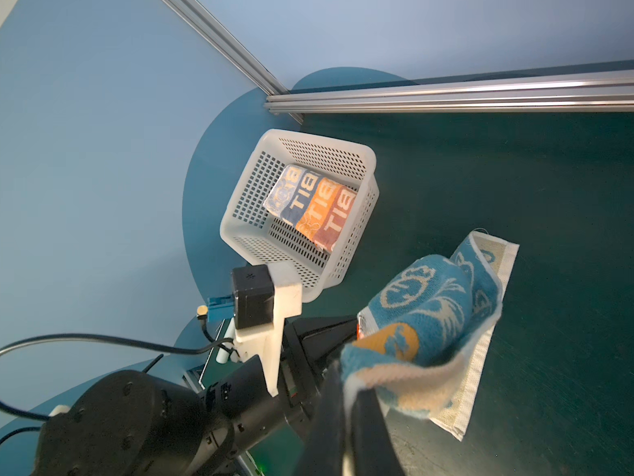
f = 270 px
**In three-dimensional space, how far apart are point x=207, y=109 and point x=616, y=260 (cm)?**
74.8

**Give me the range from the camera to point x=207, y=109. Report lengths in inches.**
24.8

